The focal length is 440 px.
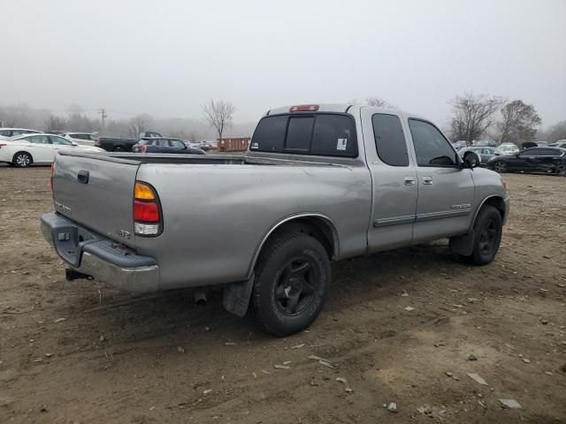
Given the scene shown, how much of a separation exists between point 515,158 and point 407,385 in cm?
2279

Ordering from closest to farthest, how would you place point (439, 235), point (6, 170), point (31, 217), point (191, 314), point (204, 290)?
point (204, 290) → point (191, 314) → point (439, 235) → point (31, 217) → point (6, 170)

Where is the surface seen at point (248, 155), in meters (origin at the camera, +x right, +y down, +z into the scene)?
(-0.41, -0.67, 5.20)

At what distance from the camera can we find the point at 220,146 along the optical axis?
5234 cm

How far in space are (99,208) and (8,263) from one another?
9.26ft

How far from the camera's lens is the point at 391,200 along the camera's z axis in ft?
13.6

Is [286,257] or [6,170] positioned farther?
[6,170]

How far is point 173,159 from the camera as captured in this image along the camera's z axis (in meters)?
4.52

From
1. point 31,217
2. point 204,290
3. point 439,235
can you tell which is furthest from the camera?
point 31,217

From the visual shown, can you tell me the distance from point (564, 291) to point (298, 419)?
391 centimetres

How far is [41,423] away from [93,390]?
36 cm

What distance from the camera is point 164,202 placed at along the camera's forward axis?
2.69 metres

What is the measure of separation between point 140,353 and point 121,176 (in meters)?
1.35

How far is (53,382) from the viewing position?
9.37ft

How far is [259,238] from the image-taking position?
316 cm

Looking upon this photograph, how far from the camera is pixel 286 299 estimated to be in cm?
352

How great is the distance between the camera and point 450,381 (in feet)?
9.92

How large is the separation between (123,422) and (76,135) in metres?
29.4

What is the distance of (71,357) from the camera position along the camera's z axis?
3170mm

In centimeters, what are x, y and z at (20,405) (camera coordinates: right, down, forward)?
(-156, 115, 260)

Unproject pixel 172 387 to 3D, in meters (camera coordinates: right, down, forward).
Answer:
(-0.72, 1.14, 2.84)

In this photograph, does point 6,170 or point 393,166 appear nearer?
point 393,166

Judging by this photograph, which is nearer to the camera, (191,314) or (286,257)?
(286,257)
